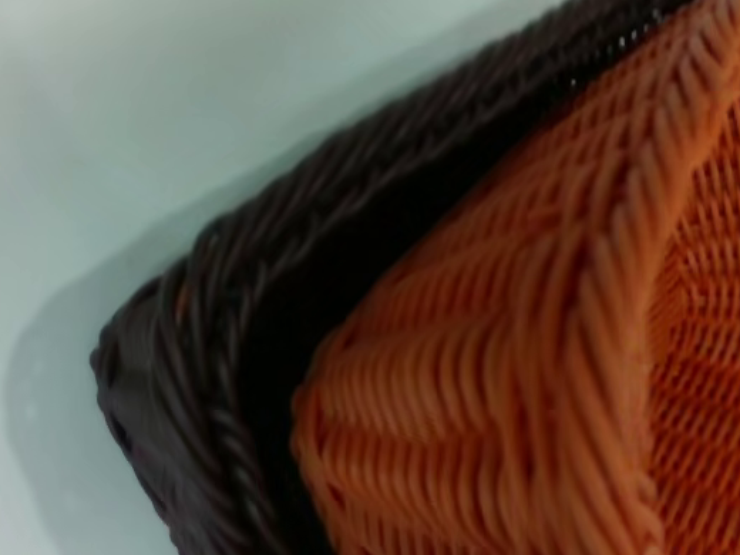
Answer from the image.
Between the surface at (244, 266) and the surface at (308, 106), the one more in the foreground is the surface at (244, 266).
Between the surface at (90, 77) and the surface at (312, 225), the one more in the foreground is the surface at (312, 225).
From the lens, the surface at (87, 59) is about 248 mm away.
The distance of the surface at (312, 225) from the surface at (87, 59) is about 100 mm.
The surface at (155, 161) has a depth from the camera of 266 mm.
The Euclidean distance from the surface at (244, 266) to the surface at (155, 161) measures 100 mm.
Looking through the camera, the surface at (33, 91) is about 238 mm away.
